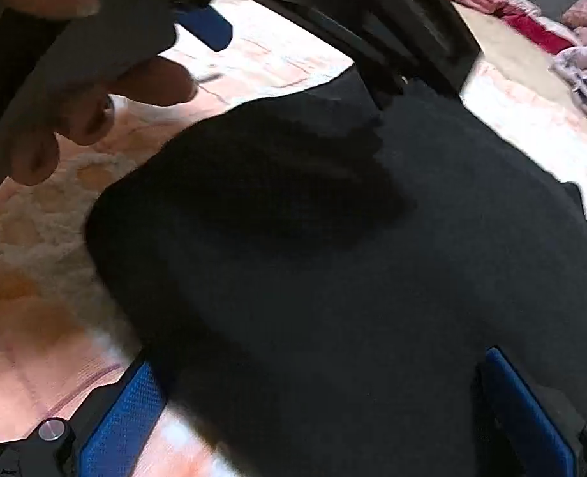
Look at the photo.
### What distance is point [222, 453] from the camera at?
A. 9 centimetres
B. 14 centimetres
A

### Can you tell if point [566, 260] is closer to the camera than the black garment seen at [395, 281]?
A. Yes
B. No
B

### I want to know how far point [439, 232] is from the camera.
A. 30 centimetres
B. 13 centimetres
C. 20 centimetres
D. 46 centimetres
B

